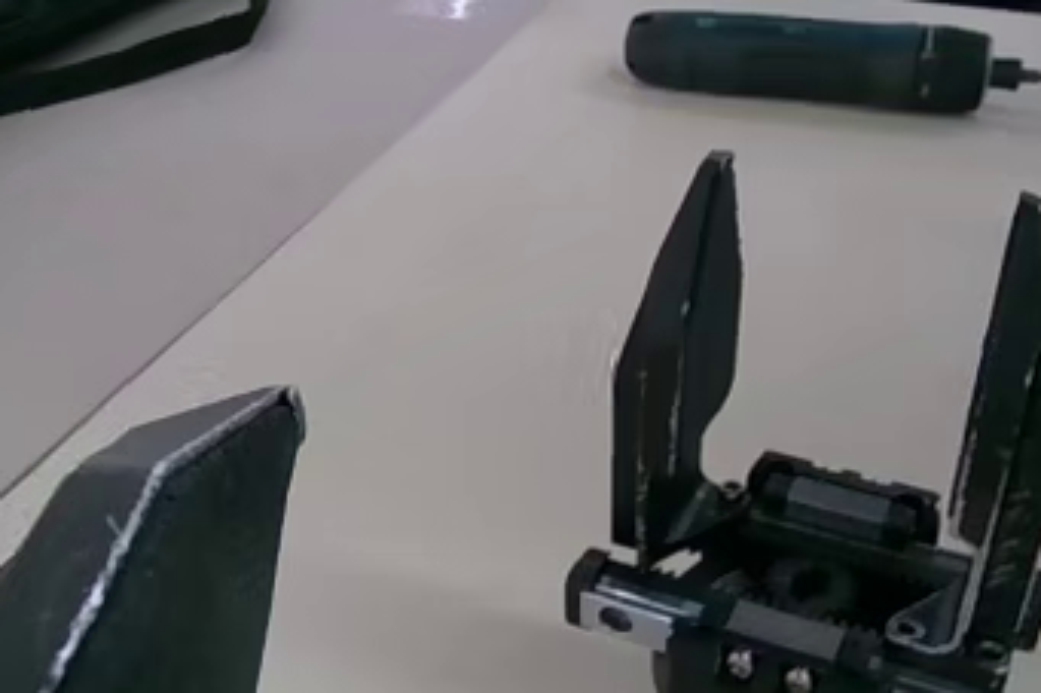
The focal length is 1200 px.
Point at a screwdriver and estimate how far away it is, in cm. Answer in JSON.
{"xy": [871, 65], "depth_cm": 54.3}
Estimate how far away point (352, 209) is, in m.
0.500
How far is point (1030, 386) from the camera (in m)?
0.172
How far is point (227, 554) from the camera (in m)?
0.084
